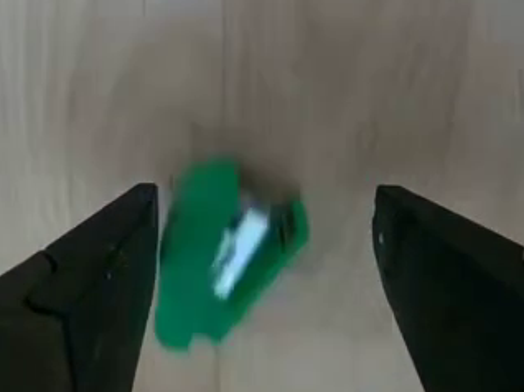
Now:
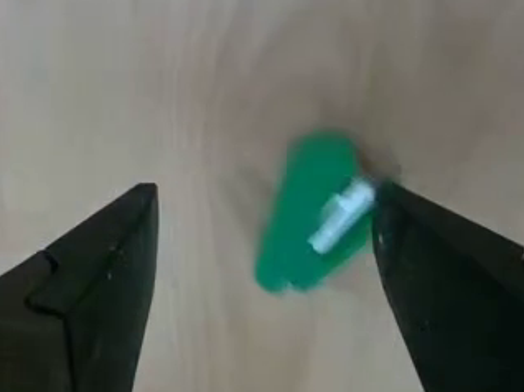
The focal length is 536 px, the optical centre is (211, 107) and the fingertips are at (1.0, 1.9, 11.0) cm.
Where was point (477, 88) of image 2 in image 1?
[362, 97]
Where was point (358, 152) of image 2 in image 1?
[243, 175]
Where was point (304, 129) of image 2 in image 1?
[177, 156]
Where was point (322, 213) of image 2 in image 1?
[219, 251]
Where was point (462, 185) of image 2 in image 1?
[363, 201]
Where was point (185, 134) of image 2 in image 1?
[42, 171]
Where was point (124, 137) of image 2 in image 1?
out of view
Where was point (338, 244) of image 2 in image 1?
[239, 287]
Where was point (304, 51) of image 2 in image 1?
[163, 73]
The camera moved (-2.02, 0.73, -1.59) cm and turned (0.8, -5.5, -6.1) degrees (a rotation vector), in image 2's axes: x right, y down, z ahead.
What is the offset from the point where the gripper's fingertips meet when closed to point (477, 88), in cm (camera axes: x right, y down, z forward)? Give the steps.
Same point in image 1: (362, 97)
Lens distortion: small
Corrected for the turn = (362, 97) rotated by (-0.8, 5.5, 6.1) degrees = (419, 124)
Shift in x = 419 − 477 = -58 px
Pixels from centre = 419 − 211 = 208 px
Depth = (focal length × move right − pixels from centre × move ahead) ÷ shift = (536 × (-2.02) − 208 × (-1.59)) ÷ (-58) = (-1082.72 − (-330.72)) ÷ (-58) = -752 ÷ (-58) = 13.0 cm
Right of the camera = (x − centre x) × depth ÷ focal length = (477 − 211) × 13.0 ÷ 536 = 6.5 cm
Down from the camera = (y − centre y) × depth ÷ focal length = (88 − 107) × 13.0 ÷ 536 = -0.5 cm
From the fingertips = (right, down, depth) − fingertips = (6.5, -0.5, 13.0) − (1.0, 1.9, 11.0) = (5.5, -2.4, 2.0) cm
If I closed now, would that point be between the fingertips? no
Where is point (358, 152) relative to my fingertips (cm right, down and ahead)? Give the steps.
Same point in image 1: (243, 175)
Lens distortion: small
Corrected for the turn = (243, 175) rotated by (-0.8, 5.5, 6.1) degrees = (287, 189)
Shift in x = 287 − 358 = -71 px
Pixels from centre = 287 − 211 = 76 px
Depth = (focal length × move right − pixels from centre × move ahead) ÷ shift = (536 × (-2.02) − 76 × (-1.59)) ÷ (-71) = (-1082.72 − (-120.84)) ÷ (-71) = -961.88 ÷ (-71) = 13.5 cm
Right of the camera = (x − centre x) × depth ÷ focal length = (358 − 211) × 13.5 ÷ 536 = 3.7 cm
Down from the camera = (y − centre y) × depth ÷ focal length = (152 − 107) × 13.5 ÷ 536 = 1.1 cm
From the fingertips = (right, down, depth) − fingertips = (3.7, 1.1, 13.5) − (1.0, 1.9, 11.0) = (2.7, -0.8, 2.5) cm
If I closed now, would that point be between the fingertips? no
